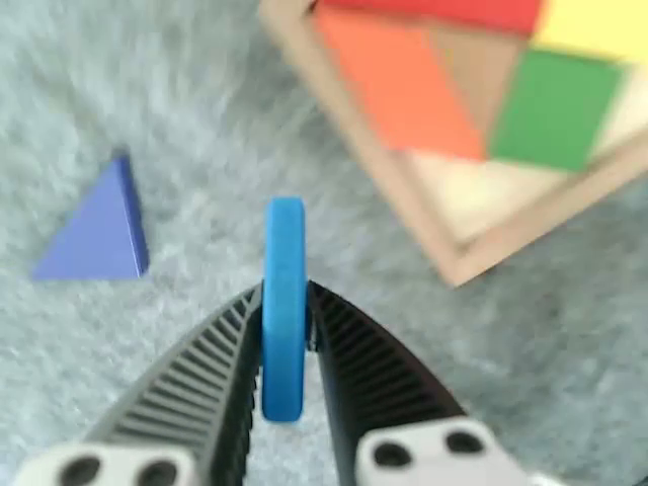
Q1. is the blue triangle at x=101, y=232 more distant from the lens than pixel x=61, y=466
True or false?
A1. true

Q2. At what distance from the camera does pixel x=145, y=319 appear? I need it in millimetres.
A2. 197 mm

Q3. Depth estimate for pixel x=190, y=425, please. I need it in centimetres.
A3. 8.0 cm

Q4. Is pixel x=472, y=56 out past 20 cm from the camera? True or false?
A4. false

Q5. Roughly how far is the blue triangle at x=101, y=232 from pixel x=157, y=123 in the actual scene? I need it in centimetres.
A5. 4.7 cm

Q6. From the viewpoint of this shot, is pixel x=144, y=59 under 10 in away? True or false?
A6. true

